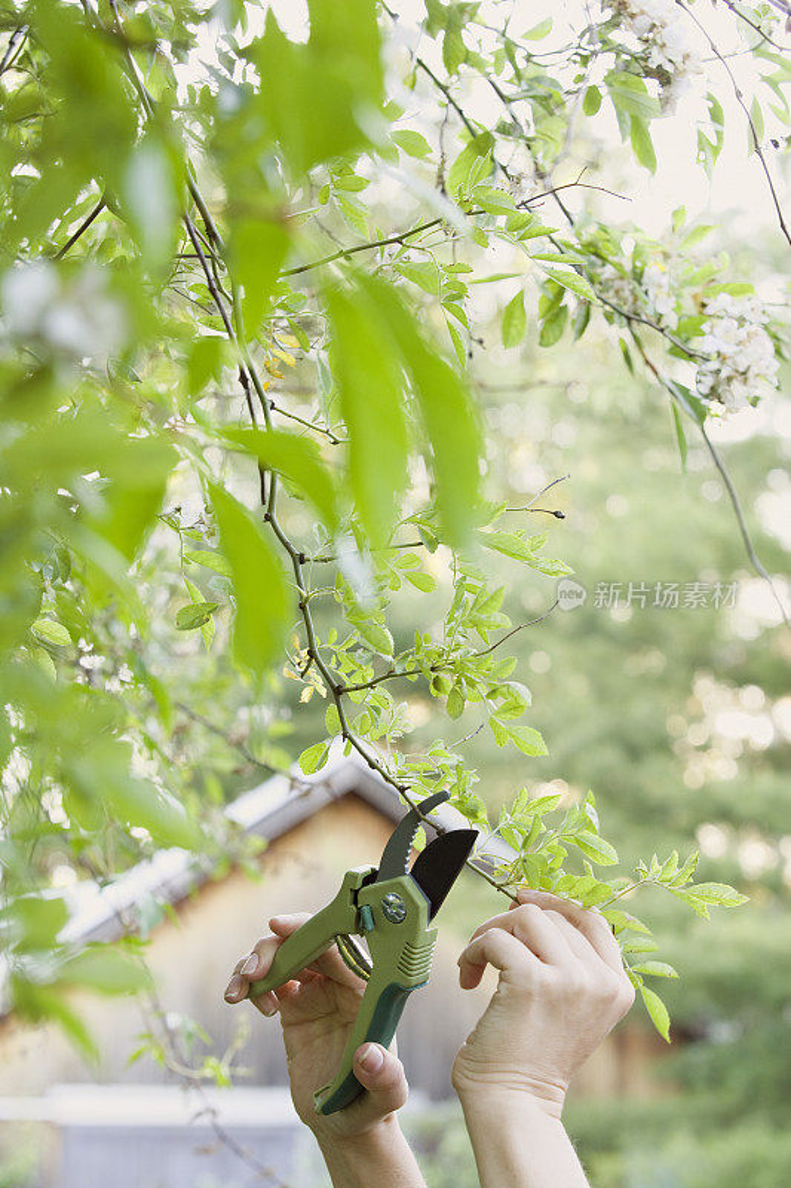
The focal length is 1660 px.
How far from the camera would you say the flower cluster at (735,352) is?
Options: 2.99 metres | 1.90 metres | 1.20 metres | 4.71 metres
1.20 metres
